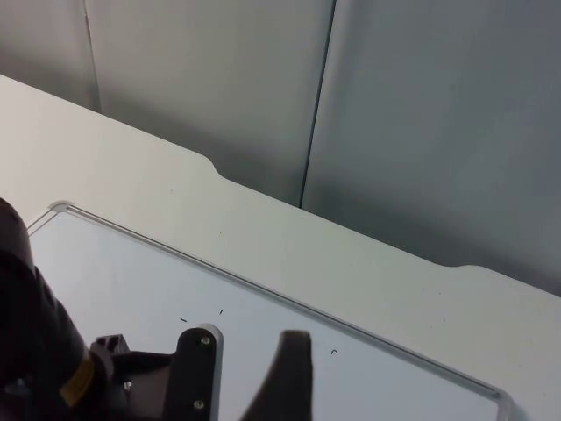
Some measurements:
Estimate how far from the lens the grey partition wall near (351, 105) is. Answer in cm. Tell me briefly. The grey partition wall near (351, 105) appears at a camera distance of 68 cm.
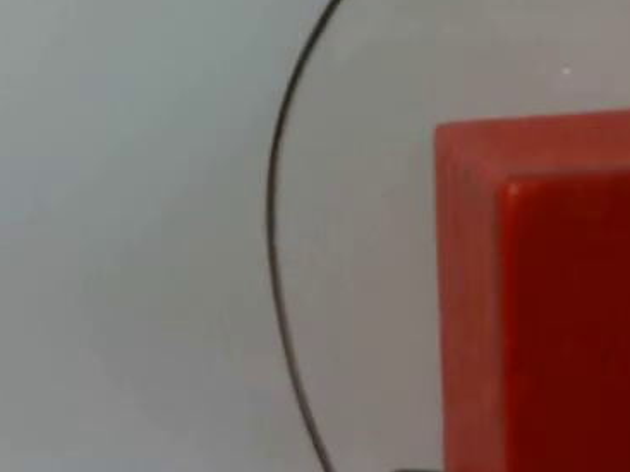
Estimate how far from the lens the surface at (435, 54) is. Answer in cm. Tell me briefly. The surface at (435, 54) appears at a camera distance of 12 cm.
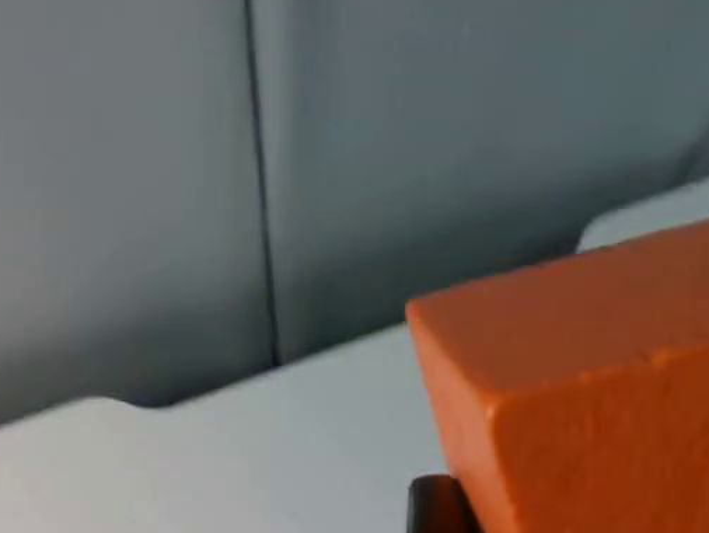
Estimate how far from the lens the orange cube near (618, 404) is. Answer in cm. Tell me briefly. The orange cube near (618, 404) appears at a camera distance of 8 cm.
